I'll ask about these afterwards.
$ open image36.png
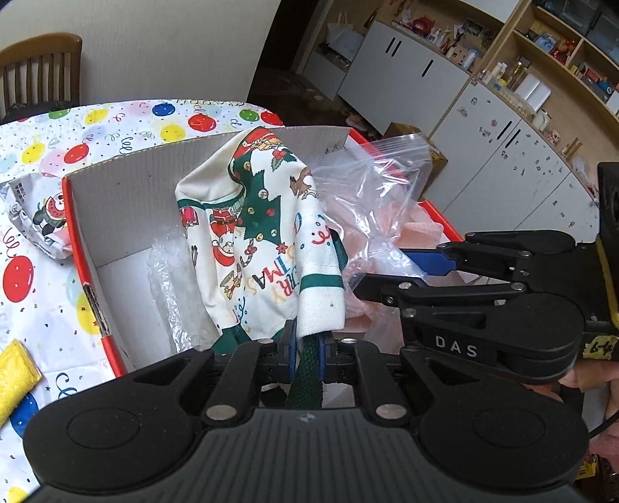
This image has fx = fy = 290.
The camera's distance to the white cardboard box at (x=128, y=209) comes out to 18.8 cm.
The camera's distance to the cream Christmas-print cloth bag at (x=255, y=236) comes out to 18.0 cm.
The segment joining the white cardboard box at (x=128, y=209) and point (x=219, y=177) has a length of 7.6 cm.
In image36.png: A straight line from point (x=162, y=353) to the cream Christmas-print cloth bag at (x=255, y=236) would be 11.8 cm long.
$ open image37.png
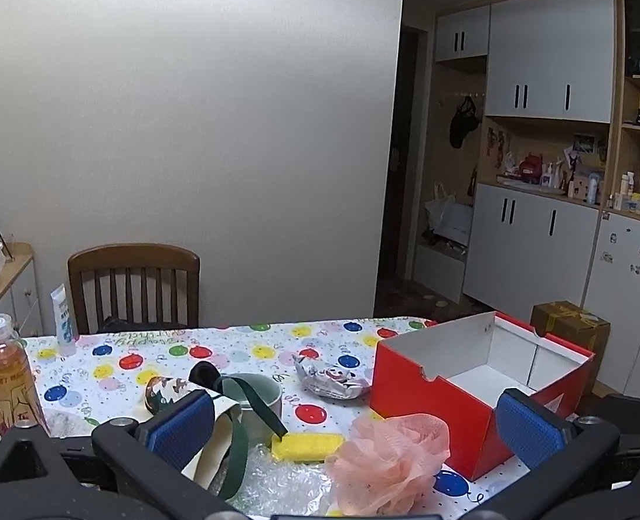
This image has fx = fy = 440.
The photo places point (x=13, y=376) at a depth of 37.3 cm.
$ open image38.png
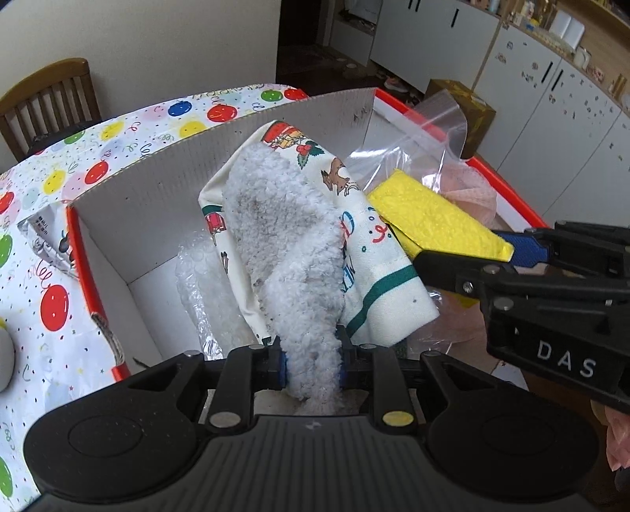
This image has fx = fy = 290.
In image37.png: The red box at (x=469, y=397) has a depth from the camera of 44.8 cm.
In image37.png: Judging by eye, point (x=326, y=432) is 54.6 cm from the camera.
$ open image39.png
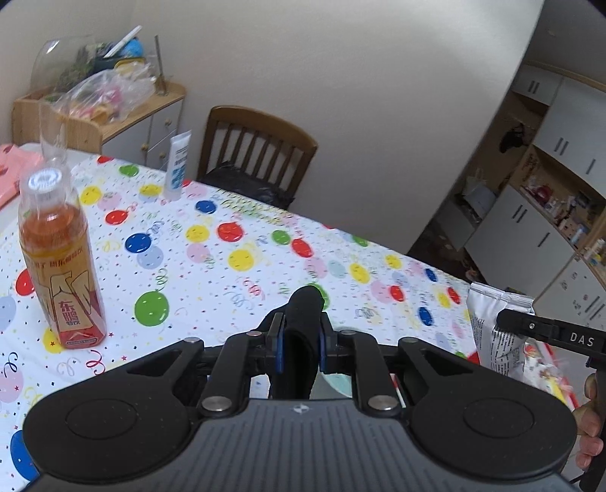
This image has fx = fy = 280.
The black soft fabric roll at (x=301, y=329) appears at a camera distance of 11.8 cm.
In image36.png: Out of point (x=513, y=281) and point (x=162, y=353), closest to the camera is point (x=513, y=281).
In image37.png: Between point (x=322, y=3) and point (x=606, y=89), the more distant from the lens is point (x=606, y=89).
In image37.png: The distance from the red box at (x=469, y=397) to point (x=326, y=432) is 20.0 cm.
